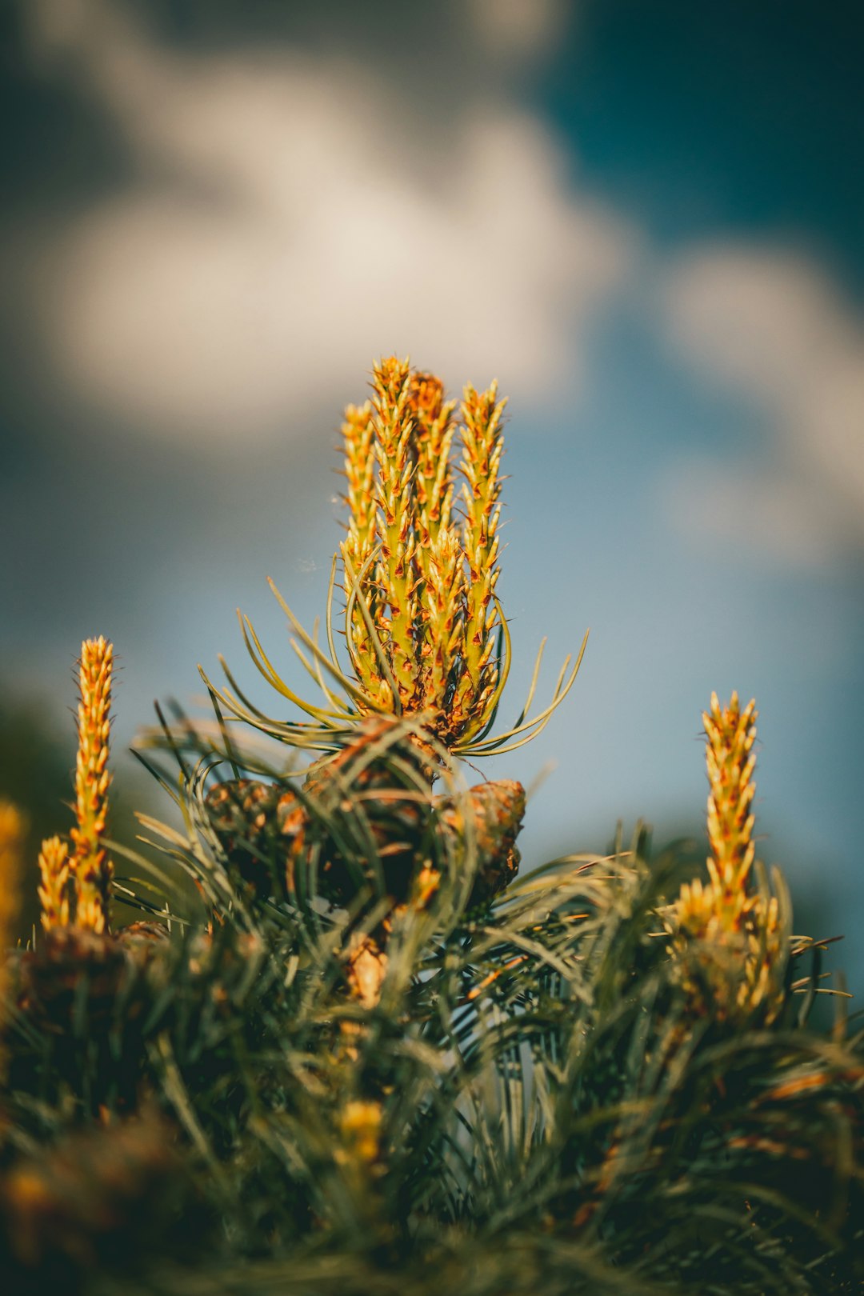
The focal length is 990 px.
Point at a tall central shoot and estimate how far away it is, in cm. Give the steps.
Location: (424, 552)
Edges: (404, 362), (443, 743)
Size in the image = √((443 − 404)² + (743 − 362)²) = 383 px
Real size ≈ 10.0 cm
Distance = focal length × real size / size in the image = 990 × 10.0 / 383 = 25.8 cm
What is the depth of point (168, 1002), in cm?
16.4
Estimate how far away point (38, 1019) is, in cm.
16.6
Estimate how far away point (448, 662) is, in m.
0.25
